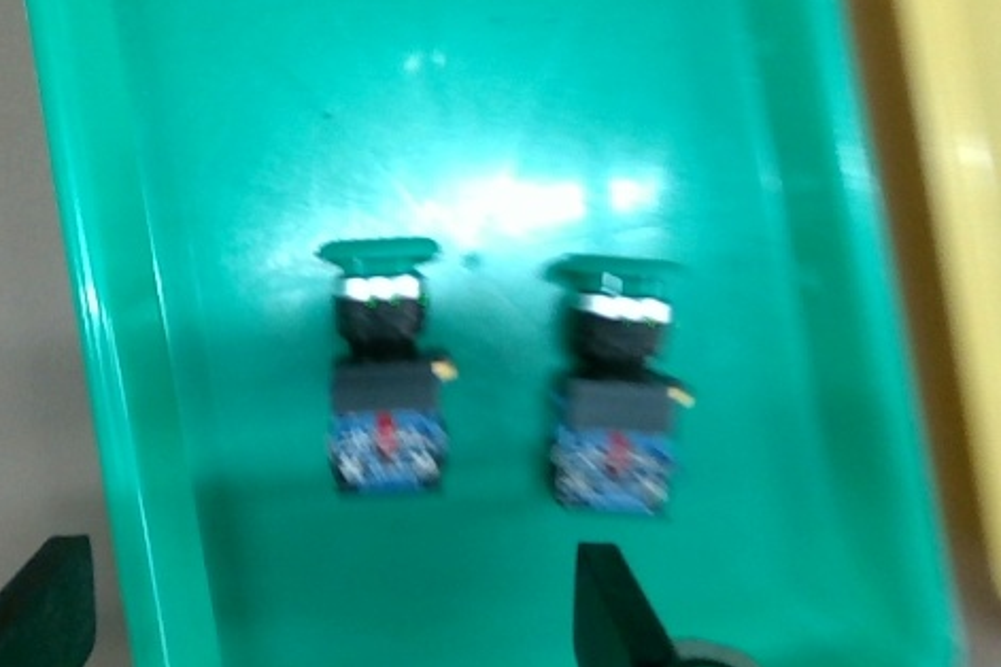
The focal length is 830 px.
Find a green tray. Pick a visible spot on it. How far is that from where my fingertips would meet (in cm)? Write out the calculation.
Where the fingertips would meet: at (342, 563), depth ≈ 16.4 cm
Green tray: at (479, 7), depth ≈ 28.2 cm
Ahead = object depth - fingertip depth = 28.2 - 16.4 = 11.8 cm
Right of the fingertips ≈ 3.9 cm
Down from the fingertips ≈ -14.8 cm
Distance = sqrt(ahead^2 + right^2 + down^2) = sqrt(11.8^2 + 3.9^2 + (-14.8)^2) = 19.3 cm
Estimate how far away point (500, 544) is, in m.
0.28
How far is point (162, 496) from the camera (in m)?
0.27
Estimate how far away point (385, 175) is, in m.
0.28
